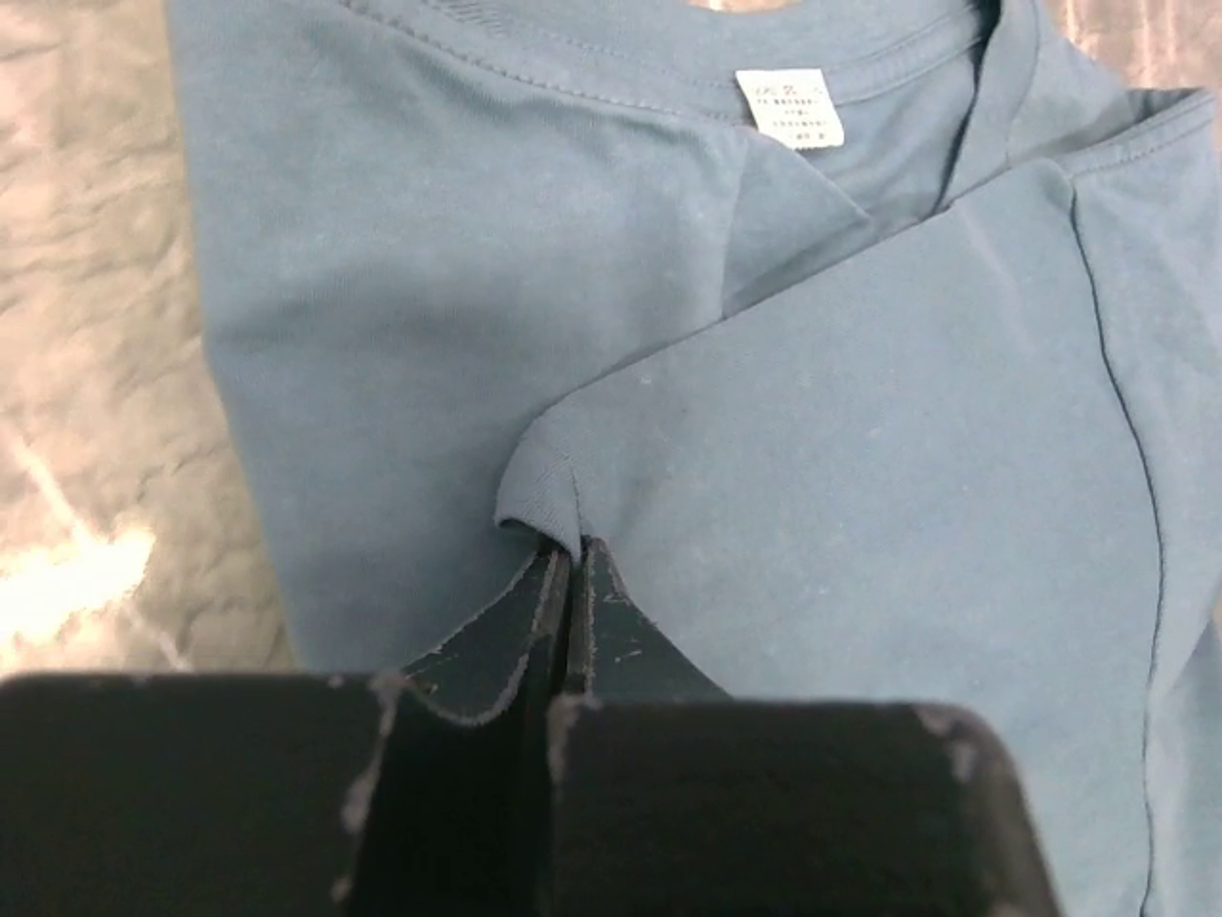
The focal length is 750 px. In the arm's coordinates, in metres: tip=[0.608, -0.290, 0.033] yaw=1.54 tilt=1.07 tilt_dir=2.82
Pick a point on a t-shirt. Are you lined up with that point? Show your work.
T-shirt: at (871, 396)
Where the gripper would land, going straight down: (576, 552)
Gap right in the picture ≈ 0.078 m
Gap up in the picture ≈ 0.038 m
Picture right, in the arm's axes = (cos(yaw), sin(yaw)) = (cos(1.54), sin(1.54)) = (0.031, 1.000)
Picture up, in the arm's axes = (-sin(yaw), cos(yaw)) = (-1.000, 0.031)
Move = gap right * picture right + gap up * picture up = 0.078 * (0.031, 1.000) + 0.038 * (-1.000, 0.031) = (-0.036, 0.079) m
Goal = tip + move = (0.608, -0.290) + (-0.036, 0.079) = (0.572, -0.211) m
Length of the move = sqrt((-0.036)^2 + 0.079^2) = 0.087 m
Lined up (within 0.02 m)? 0.087 >= 0.02, so no
